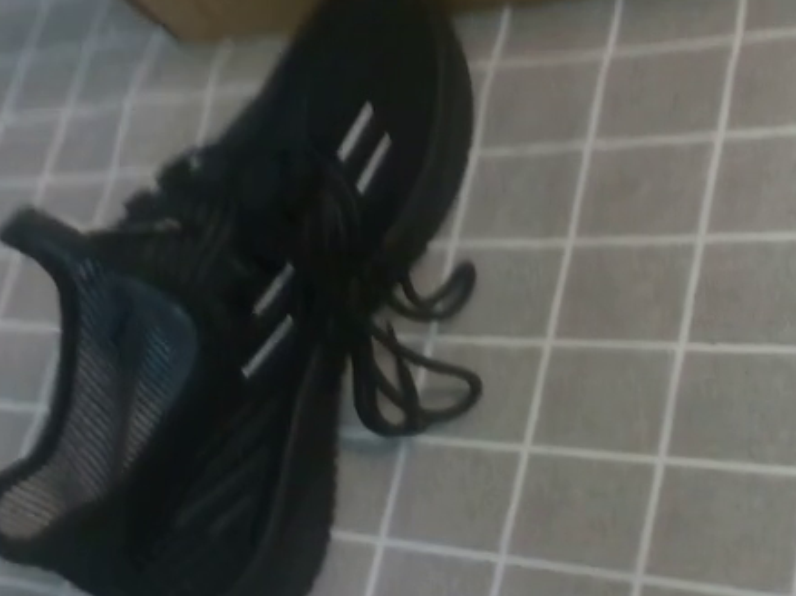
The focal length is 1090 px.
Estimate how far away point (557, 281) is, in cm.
38.6
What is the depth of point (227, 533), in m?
0.366
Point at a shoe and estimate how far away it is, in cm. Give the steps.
Location: (240, 355)
Edge pixels: (23, 562), (463, 54)
Size in the image = sqrt((463 - 23)^2 + (562 - 54)^2) = 672 px
True size ≈ 24.4 cm
Depth = focal length * true size / size in the image = 1090 * 24.4 / 672 = 39.6 cm
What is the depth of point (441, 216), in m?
0.414
